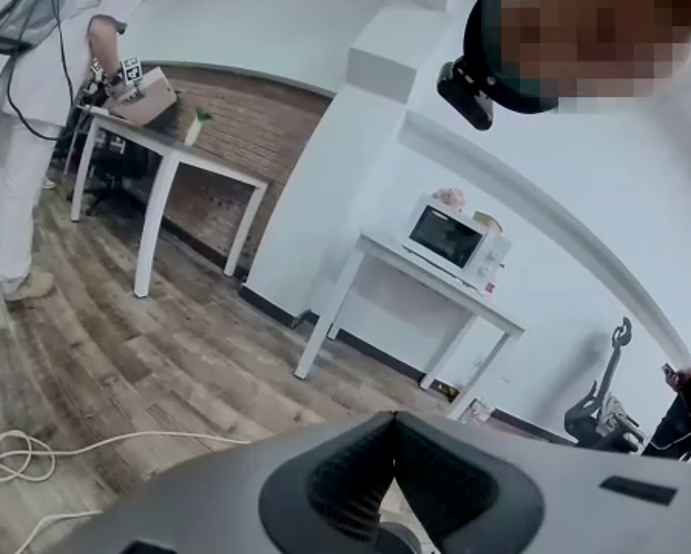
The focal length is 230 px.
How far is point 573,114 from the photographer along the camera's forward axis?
857mm

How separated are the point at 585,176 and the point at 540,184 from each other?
0.35 m

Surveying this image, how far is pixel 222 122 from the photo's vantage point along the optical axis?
164.4cm

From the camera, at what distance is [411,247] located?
958 millimetres

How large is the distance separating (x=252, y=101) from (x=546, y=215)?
7.355 ft

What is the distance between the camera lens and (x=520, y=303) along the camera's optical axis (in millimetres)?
1227

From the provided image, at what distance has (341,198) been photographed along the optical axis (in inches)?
50.07

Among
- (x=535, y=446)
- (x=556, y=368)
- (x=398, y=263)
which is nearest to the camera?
(x=535, y=446)

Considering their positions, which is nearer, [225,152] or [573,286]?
[573,286]

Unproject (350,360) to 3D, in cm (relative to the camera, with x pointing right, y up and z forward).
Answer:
(2.4, -52.6, 141.1)

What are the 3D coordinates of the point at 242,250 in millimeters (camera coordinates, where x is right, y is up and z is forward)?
(-768, 201, 1720)

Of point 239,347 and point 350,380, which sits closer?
point 239,347

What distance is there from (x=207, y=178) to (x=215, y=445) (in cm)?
186.8

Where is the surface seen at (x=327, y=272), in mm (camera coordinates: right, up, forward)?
(-118, 31, 1543)

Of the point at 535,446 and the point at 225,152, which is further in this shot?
the point at 225,152

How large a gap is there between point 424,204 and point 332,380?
976 millimetres

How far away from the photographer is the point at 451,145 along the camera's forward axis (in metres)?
1.23

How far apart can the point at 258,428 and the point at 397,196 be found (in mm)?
1362

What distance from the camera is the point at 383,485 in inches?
3.20

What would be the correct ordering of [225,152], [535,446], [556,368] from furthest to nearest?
1. [225,152]
2. [556,368]
3. [535,446]

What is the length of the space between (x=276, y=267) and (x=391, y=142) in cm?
100.5

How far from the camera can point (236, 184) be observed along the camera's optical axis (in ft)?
5.49

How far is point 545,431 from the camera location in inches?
48.52
